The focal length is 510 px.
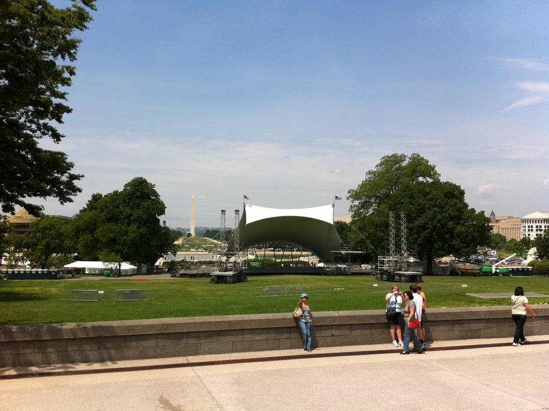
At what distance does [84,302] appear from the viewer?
21112 mm

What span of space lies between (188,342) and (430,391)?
4.48 meters

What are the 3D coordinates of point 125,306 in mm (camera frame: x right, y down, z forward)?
(-5326, 3617, 18115)

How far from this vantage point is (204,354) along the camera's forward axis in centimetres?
986

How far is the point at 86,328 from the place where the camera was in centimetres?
913

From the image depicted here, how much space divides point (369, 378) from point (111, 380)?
4.31 m

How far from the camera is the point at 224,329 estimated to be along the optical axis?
9973 millimetres

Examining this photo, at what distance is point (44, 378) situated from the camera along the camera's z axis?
8391 millimetres

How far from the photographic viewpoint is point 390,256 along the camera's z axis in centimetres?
5010

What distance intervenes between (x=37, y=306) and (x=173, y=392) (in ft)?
40.8

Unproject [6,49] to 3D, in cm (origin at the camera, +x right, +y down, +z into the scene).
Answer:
(-569, -332, 1079)

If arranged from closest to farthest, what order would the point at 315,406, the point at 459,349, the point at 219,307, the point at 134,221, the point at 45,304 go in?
the point at 315,406 → the point at 459,349 → the point at 219,307 → the point at 45,304 → the point at 134,221

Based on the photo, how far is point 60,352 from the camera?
29.6 feet

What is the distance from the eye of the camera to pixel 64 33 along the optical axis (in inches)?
498

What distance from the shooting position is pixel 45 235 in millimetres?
58780

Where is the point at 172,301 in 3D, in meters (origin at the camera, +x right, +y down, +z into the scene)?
(-4.41, 4.13, 21.96)

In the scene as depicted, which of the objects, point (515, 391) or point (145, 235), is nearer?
point (515, 391)

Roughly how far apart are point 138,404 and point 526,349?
8386 mm

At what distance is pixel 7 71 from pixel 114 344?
6.17 metres

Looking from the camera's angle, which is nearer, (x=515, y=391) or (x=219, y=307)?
(x=515, y=391)

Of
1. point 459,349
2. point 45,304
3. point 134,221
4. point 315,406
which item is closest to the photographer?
point 315,406

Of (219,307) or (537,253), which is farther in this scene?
(537,253)

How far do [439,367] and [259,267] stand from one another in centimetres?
5270
